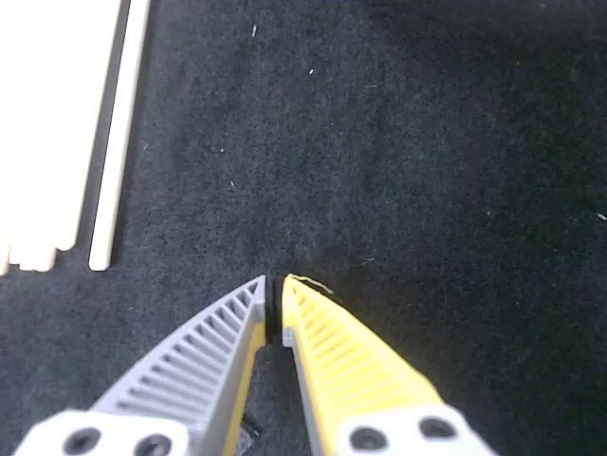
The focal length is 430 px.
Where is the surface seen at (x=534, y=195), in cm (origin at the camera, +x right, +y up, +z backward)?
(7.7, 0.8, -13.7)

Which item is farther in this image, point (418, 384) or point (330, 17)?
point (330, 17)

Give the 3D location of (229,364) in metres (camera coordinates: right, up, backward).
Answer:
(-0.014, -0.031, -0.093)

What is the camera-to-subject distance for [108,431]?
0.232 ft

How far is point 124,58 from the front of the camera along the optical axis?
0.143 metres

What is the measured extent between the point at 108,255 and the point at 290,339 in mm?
68

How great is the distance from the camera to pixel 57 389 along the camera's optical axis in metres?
0.136

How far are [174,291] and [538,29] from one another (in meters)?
0.147

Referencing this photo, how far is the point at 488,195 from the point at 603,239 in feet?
0.127

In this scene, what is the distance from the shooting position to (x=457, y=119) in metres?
0.141

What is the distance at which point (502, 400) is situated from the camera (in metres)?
0.127

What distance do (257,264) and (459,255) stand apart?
0.210 feet

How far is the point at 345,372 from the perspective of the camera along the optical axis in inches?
3.58

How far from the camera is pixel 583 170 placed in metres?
0.138

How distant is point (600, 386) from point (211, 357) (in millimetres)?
119

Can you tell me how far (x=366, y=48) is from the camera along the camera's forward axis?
0.473ft

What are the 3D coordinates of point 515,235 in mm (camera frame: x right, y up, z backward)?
(70, -4, -136)

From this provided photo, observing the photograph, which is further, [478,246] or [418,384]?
[478,246]

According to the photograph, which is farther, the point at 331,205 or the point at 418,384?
the point at 331,205

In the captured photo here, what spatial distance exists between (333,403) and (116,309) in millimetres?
85

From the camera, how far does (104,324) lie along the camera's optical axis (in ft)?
0.451
